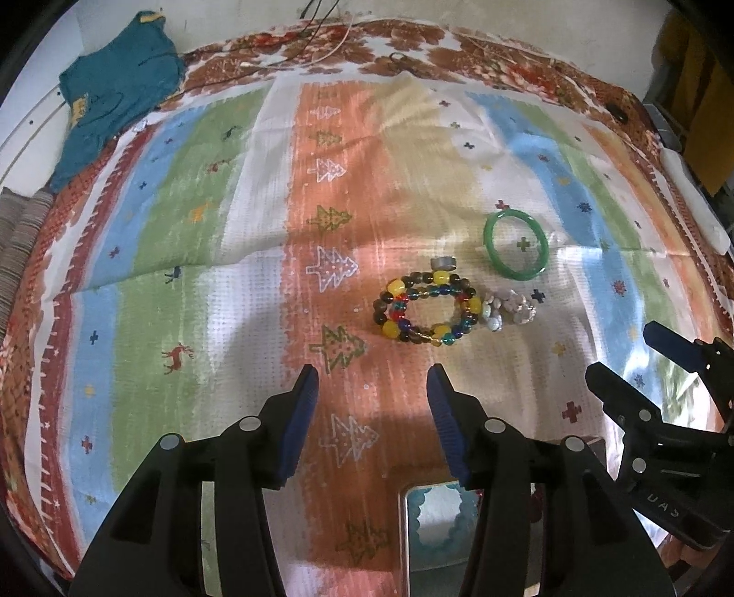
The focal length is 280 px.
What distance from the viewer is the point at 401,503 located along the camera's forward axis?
0.113 m

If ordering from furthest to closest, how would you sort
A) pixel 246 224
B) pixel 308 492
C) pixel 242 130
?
1. pixel 242 130
2. pixel 246 224
3. pixel 308 492

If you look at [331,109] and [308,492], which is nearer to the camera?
[308,492]

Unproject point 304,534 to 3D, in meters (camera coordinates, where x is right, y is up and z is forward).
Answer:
(-0.046, -0.158, 0.140)

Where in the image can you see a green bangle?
[515, 245]

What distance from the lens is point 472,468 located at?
0.065m

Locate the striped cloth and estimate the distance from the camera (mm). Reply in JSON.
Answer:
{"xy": [183, 229], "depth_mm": 243}

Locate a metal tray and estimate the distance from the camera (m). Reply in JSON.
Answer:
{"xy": [406, 527], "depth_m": 0.108}

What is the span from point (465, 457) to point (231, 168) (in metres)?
0.356

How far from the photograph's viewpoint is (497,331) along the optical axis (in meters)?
0.222

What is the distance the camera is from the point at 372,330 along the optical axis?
0.715 feet

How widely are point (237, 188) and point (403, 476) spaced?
1.039 feet

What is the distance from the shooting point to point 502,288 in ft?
0.784

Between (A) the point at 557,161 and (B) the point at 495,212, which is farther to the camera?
(A) the point at 557,161

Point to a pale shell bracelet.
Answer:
(509, 310)

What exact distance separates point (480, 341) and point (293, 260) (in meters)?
0.169

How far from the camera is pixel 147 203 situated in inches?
10.25

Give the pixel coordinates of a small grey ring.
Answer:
[443,262]

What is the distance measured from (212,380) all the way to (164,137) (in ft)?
1.449

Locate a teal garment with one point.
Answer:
(114, 92)

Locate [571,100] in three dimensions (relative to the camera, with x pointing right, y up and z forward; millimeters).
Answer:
(562, 569, 483)

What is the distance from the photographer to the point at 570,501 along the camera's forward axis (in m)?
0.043

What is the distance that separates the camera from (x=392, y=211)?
264mm
